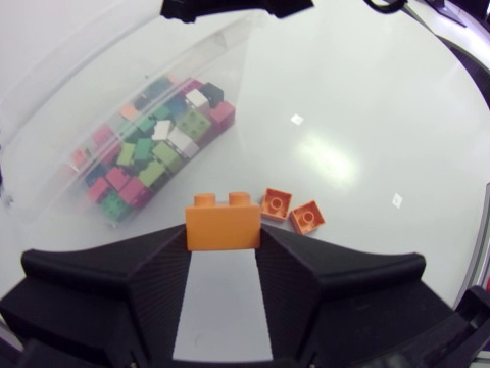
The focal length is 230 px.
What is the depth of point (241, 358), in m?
0.203
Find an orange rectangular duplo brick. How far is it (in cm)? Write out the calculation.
Pixel: (224, 221)
Edges: (186, 223), (260, 220)
Apparent span = sqrt((260 - 186)^2 + (223 - 220)^2) = 74 px
True span ≈ 3.2 cm
Distance from the camera = focal length * true span / apparent span = 230 * 3.2 / 74 = 9.9 cm
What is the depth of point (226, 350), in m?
0.209
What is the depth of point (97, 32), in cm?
22.4
